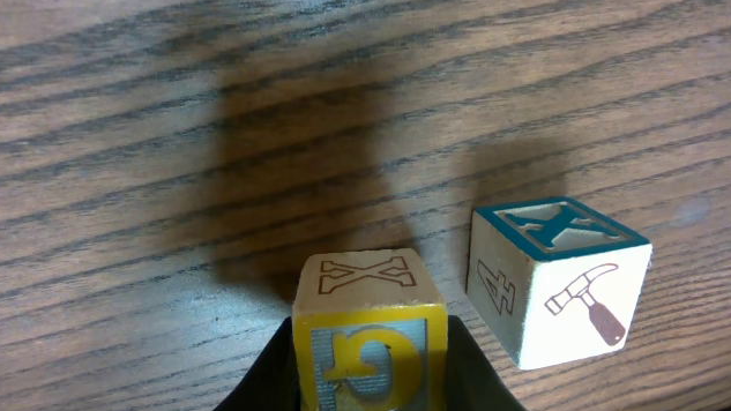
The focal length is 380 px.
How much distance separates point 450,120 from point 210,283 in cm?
7.3

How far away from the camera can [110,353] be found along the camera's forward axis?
0.097m

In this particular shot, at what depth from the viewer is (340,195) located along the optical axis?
9.4 cm

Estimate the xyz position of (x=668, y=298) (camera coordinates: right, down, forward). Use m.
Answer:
(0.110, 0.034, 0.135)

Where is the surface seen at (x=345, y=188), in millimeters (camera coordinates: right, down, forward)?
(-5, -4, 93)

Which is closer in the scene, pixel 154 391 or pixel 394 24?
pixel 394 24

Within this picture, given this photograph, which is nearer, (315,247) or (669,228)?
(315,247)

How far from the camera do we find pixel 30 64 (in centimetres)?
7.0

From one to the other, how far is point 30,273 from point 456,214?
104mm

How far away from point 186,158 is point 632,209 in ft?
0.418

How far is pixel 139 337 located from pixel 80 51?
69mm

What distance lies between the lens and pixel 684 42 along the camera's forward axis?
0.319 ft

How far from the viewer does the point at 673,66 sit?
0.099m

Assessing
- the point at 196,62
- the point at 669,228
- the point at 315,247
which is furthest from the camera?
the point at 669,228

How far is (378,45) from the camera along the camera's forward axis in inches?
3.23

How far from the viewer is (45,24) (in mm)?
69

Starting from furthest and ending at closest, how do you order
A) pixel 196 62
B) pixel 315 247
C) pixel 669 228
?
pixel 669 228
pixel 315 247
pixel 196 62

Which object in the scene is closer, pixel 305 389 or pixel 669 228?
pixel 305 389

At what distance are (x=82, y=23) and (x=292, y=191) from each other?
51 millimetres

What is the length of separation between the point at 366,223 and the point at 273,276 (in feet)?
0.093

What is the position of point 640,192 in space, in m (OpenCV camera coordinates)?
(0.084, -0.004, 0.113)

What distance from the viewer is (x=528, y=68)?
0.299 feet

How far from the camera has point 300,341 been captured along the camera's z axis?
74 mm
